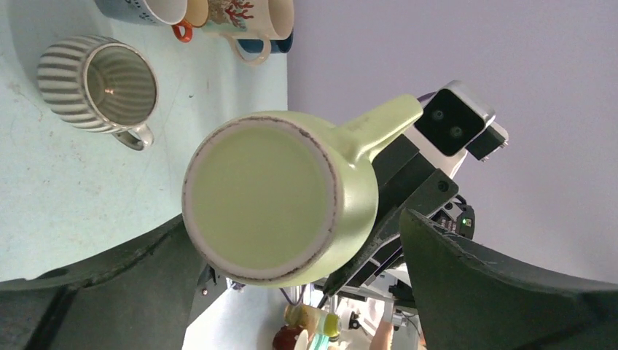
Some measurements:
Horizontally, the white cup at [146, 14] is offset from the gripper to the left.
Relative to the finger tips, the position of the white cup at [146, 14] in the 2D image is higher.
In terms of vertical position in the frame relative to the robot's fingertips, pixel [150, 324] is further down.
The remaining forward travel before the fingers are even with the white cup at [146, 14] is 267 millimetres.
